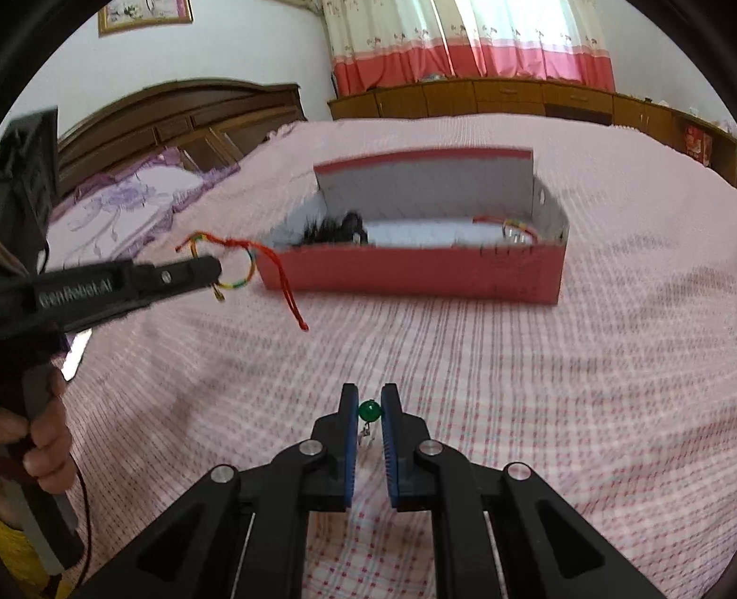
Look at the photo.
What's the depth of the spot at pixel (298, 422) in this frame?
I'd estimate 150 millimetres.

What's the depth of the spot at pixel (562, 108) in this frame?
I'd estimate 1425 millimetres.

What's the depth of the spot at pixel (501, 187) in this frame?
I'd estimate 287 millimetres.

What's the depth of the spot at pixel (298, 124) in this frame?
I'd estimate 1211 millimetres.

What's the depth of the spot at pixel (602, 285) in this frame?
I'd estimate 178 millimetres.

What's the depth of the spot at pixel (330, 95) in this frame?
I'd estimate 1983 millimetres.

